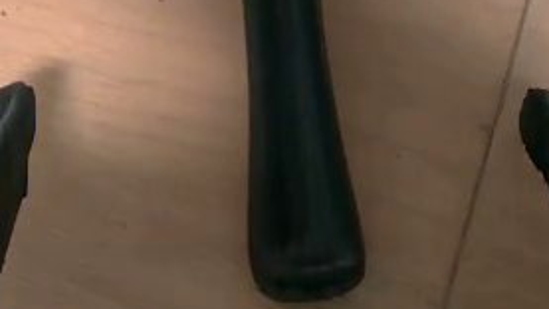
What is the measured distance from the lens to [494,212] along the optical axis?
153 mm

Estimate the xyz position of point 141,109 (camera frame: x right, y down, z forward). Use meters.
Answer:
(-0.032, -0.011, 0.153)

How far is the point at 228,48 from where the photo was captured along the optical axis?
160 mm

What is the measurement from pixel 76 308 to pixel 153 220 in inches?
0.96

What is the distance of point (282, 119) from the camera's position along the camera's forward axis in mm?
141

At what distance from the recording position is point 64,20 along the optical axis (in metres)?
0.16

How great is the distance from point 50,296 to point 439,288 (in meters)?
0.08

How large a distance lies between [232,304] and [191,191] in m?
0.03

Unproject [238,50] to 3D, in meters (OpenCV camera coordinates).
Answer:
(-0.009, -0.026, 0.160)

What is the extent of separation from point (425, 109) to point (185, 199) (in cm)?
6.3

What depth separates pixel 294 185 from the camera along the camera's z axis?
0.14m

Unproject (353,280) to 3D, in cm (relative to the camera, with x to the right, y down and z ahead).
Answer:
(1.6, 2.6, 13.6)

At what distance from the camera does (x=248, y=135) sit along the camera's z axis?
14.5 centimetres

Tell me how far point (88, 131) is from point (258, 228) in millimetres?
47

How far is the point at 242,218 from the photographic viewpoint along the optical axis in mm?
146

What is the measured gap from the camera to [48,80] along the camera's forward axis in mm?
153

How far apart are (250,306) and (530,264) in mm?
63

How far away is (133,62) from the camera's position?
15.7 centimetres
